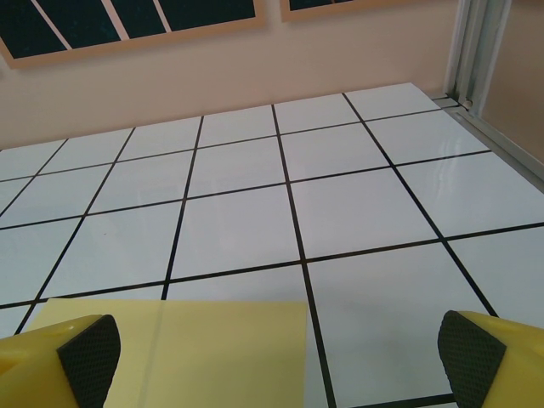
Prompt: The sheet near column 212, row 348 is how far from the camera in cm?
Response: 19.7

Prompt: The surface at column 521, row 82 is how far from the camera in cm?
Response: 36.8

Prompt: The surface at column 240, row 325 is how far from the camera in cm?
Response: 20.8

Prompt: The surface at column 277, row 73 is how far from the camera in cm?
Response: 45.1

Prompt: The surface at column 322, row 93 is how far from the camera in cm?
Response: 47.2

